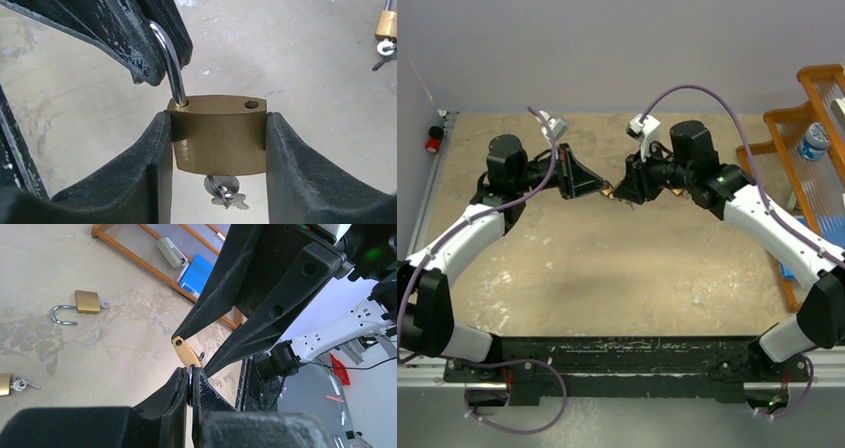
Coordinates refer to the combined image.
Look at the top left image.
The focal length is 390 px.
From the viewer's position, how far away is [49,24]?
0.489 feet

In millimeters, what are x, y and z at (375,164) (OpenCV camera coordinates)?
(163, 48, 347)

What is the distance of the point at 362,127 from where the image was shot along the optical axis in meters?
0.354

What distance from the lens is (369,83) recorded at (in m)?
0.357

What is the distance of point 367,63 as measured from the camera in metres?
0.359

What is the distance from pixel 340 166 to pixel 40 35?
38.2 cm

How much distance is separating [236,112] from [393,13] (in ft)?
0.927

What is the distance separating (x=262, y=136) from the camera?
0.475 feet

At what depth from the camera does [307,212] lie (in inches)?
2.71

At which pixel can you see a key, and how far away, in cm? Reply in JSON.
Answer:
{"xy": [222, 192], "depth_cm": 16.0}

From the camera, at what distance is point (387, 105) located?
34.9 cm

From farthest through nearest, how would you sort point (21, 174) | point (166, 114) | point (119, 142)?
1. point (21, 174)
2. point (119, 142)
3. point (166, 114)

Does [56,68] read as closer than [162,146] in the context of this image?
No

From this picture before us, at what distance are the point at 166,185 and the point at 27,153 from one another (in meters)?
0.409

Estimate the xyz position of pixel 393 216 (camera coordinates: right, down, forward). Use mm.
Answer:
(21, 11, 41)

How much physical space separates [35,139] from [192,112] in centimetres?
37.5

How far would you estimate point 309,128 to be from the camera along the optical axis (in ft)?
1.212

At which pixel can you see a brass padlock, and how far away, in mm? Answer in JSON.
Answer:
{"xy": [217, 134], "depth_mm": 143}

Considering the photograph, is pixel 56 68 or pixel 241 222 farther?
pixel 56 68
